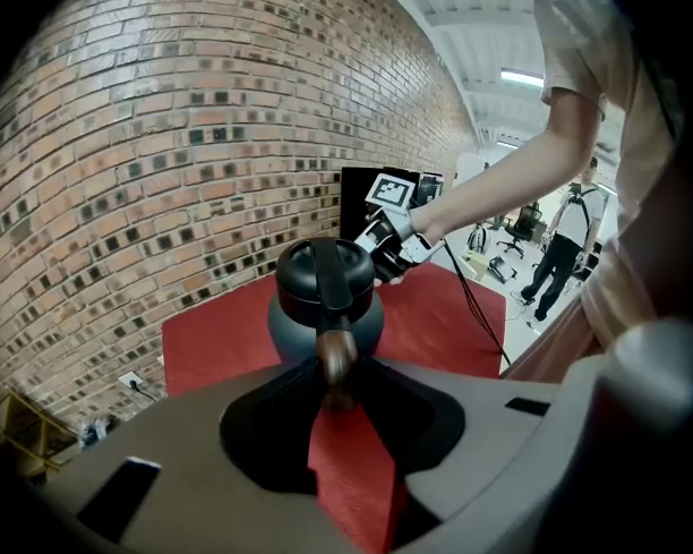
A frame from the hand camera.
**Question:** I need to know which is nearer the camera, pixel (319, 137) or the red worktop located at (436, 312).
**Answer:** red worktop located at (436, 312)

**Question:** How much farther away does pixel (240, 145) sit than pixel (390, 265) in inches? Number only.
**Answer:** 5.1

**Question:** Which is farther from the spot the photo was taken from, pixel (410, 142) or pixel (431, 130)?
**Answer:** pixel (431, 130)

